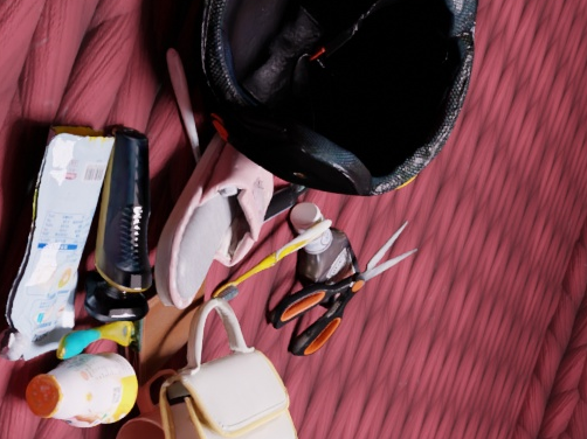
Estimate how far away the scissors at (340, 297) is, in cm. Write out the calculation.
Edges: (407, 225), (289, 344)
True span across the view: about 21.0 cm
Span in pixels = sqrt((407 - 289)^2 + (344 - 225)^2) = 168 px
Focal length: about 1070 px
Depth = focal length * true span / span in pixels = 1070 * 21.0 / 168 = 133.8 cm
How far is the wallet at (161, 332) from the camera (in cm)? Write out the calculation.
Edges: (204, 282), (139, 381)
True span across the view: about 11.5 cm
Span in pixels = sqrt((204 - 139)^2 + (381 - 282)^2) = 118 px
Depth = focal length * true span / span in pixels = 1070 * 11.5 / 118 = 104.3 cm
